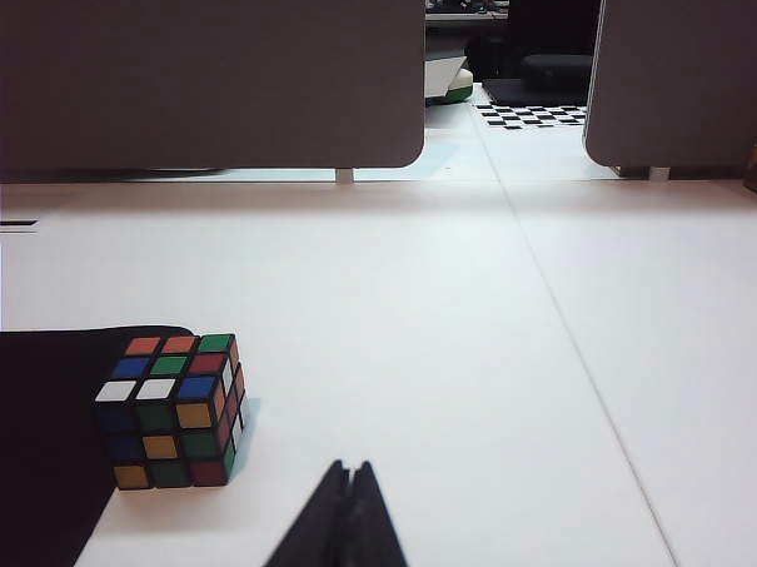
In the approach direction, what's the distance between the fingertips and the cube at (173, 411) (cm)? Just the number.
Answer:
13.4
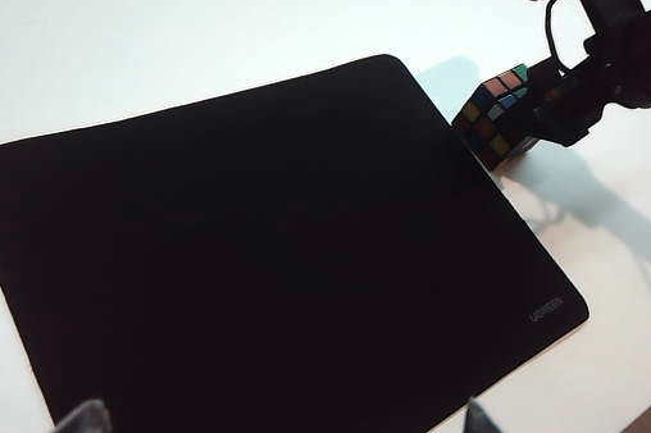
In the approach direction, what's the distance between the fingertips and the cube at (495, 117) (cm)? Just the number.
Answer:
38.2
